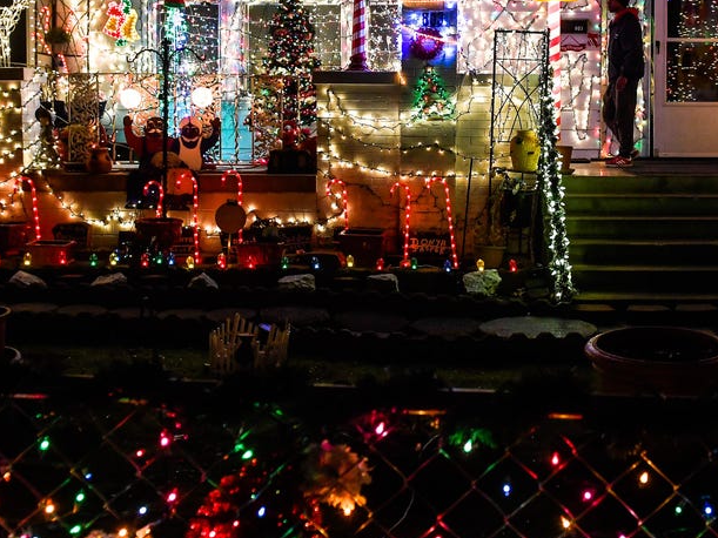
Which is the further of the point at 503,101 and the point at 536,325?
the point at 503,101

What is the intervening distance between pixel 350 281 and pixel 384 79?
262 centimetres

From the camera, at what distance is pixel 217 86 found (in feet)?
42.6

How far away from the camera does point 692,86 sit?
12.7 meters

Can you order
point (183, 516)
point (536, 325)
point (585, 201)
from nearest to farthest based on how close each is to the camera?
point (183, 516)
point (536, 325)
point (585, 201)

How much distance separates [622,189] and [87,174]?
5826mm

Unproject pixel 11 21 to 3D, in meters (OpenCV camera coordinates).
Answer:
(-4.16, -2.99, 12.48)

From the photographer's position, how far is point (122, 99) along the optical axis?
12.9 metres

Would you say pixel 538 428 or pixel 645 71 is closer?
pixel 538 428

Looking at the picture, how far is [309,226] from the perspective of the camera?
10629 mm

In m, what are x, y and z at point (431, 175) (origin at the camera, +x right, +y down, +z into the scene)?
(0.78, -0.99, 10.57)

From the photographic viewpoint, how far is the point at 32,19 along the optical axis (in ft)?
44.5

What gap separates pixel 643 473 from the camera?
156 inches

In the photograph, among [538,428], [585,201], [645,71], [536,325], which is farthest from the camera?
[645,71]

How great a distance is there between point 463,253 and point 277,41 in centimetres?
440

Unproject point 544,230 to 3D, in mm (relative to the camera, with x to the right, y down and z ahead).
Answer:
(1713, -350, 9099)

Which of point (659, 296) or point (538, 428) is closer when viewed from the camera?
point (538, 428)

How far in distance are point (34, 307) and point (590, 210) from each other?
4967 millimetres

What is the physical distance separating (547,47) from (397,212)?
92.2 inches

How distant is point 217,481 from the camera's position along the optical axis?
173 inches

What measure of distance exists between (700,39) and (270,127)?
5719mm

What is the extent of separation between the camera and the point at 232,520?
3.04 m

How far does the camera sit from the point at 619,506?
13.4ft
